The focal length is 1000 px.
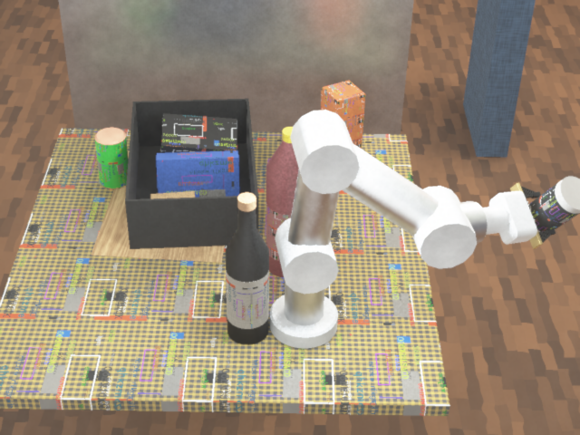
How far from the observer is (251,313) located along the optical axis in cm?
175.9

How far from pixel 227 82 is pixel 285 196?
2.438 ft

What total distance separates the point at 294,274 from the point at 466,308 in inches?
53.07

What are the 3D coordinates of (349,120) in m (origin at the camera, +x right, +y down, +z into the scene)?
(0.127, -0.208, 2.131)

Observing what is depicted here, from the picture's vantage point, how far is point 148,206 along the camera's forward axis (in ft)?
6.41

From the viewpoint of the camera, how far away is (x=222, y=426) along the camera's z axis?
2.56 m

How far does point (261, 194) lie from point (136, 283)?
1.250 feet

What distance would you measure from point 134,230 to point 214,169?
0.23m

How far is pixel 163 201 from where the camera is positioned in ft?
6.40

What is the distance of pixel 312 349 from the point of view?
1.80m

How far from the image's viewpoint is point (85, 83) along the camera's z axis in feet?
8.22

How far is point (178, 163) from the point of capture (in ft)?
6.89

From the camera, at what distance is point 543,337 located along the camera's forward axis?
284.5 centimetres

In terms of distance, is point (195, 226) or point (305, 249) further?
point (195, 226)

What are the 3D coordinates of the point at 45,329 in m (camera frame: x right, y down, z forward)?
(-0.447, 0.205, 1.828)

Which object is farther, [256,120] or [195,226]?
[256,120]

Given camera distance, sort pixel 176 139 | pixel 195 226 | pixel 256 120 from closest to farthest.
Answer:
pixel 195 226
pixel 176 139
pixel 256 120
